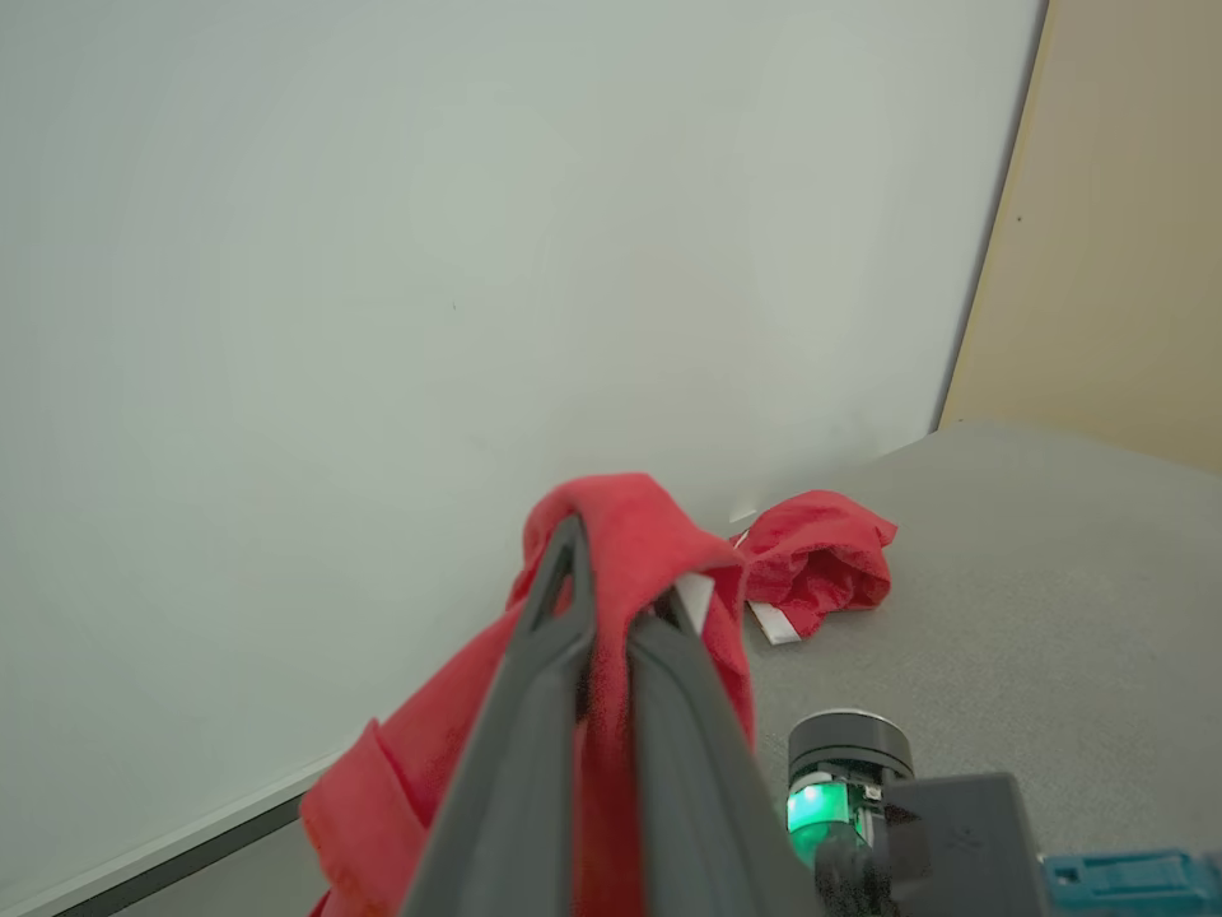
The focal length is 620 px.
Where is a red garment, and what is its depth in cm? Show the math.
Location: (810, 545)
Endpoints: (758, 519), (878, 602)
Size in the image = √((878 - 758)² + (602 - 519)²) = 146 px
Actual size ≈ 13.6 cm
Distance from the camera = focal length · actual size / size in the image = 620 · 13.6 / 146 = 57.8 cm
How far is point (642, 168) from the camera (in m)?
0.780
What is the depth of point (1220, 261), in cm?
109.6
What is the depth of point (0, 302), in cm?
44.5
